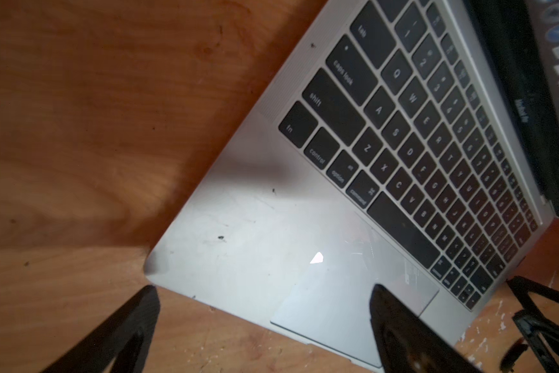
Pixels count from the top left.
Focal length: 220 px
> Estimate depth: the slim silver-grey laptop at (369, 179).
~13.3 centimeters.
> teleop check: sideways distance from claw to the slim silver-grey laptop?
Right 6.7 centimeters.
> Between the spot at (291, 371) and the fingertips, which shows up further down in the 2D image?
The spot at (291, 371).
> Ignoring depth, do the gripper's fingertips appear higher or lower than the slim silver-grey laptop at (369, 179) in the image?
Lower.
